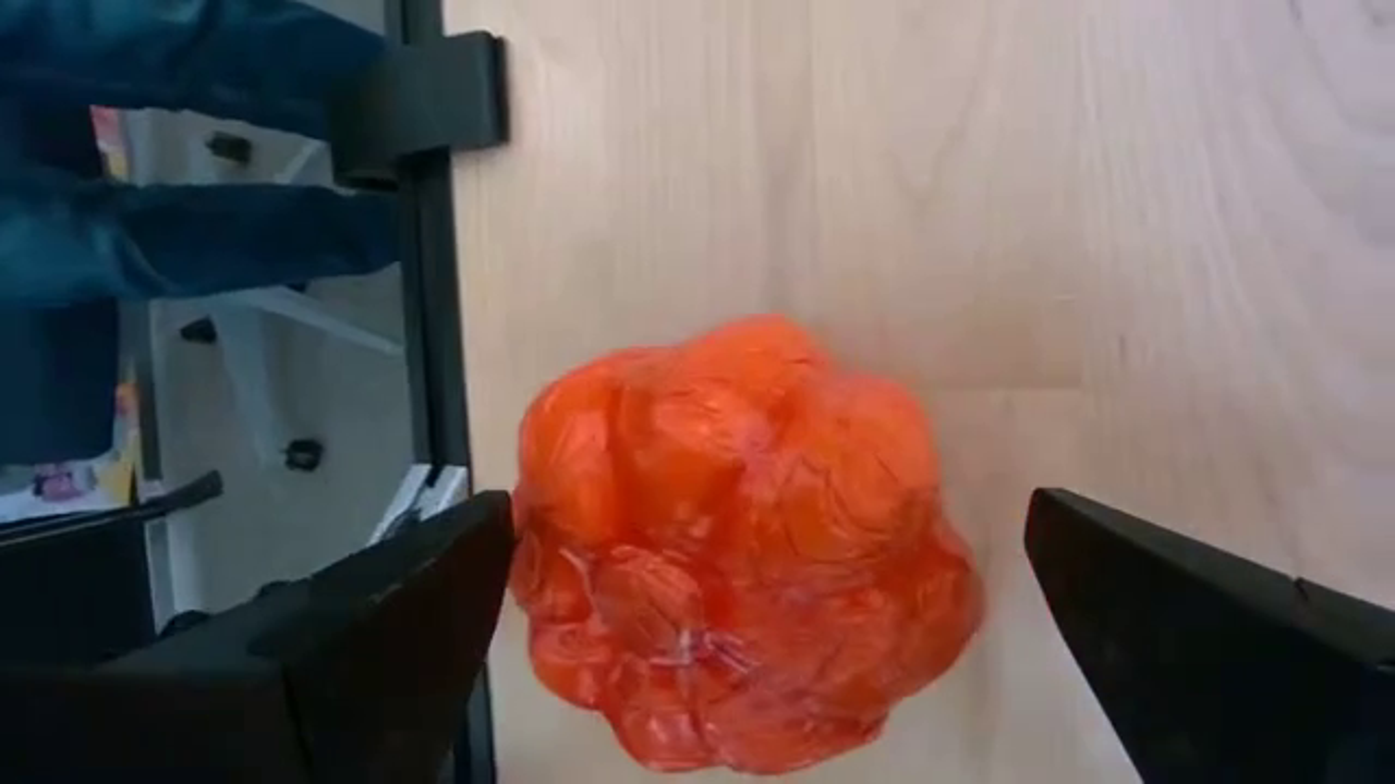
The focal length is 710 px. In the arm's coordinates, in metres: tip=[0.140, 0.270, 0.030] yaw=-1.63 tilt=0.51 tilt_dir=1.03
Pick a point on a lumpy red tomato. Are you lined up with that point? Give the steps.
Lumpy red tomato: at (731, 436)
Where the gripper would land: (768, 515)
Offset right in the picture ≈ -0.002 m
Offset up in the picture ≈ 0.014 m
Picture right, in the arm's axes = (cos(yaw), sin(yaw)) = (cos(-1.63), sin(-1.63)) = (-0.059, -0.998)
Picture up, in the arm's axes = (-sin(yaw), cos(yaw)) = (0.998, -0.059)
Move = offset right · picture right + offset up · picture up = -0.002 · (-0.059, -0.998) + 0.014 · (0.998, -0.059) = (0.014, 0.001) m
Goal = tip + move = (0.140, 0.270) + (0.014, 0.001) = (0.154, 0.271) m
Length of the move = √(0.014² + 0.001²) = 0.014 m
Lined up (within 0.02 m)? 0.014 < 0.02, so yes
